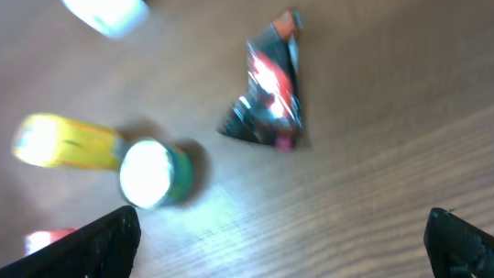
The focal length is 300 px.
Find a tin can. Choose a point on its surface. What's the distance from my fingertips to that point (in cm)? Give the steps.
Where the fingertips would meet: pixel (281, 221), depth ≈ 9.5 cm
Tin can: pixel (60, 141), depth ≈ 31.7 cm
Forward = object depth - fingertip depth = 31.7 - 9.5 = 22.2 cm
Right of the fingertips ≈ -23.9 cm
Down from the fingertips ≈ -0.3 cm
Total distance = √(forward² + right² + down²) = √(22.2² + (-23.9)² + (-0.3)²) = 32.6 cm
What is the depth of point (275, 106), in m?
0.297
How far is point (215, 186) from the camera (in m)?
0.313
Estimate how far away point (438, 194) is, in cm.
22.7
